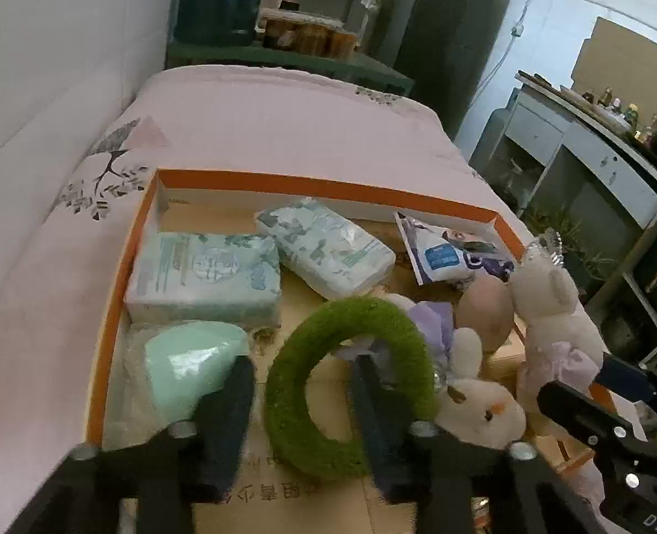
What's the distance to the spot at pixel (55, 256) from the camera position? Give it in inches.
Around 7in
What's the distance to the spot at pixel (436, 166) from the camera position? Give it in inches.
Around 17in
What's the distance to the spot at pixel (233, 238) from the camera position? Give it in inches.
Around 7in
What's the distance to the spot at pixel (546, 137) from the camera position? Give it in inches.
Around 44in
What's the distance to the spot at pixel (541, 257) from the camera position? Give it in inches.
Around 7in
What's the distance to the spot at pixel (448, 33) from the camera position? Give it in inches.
Around 67in
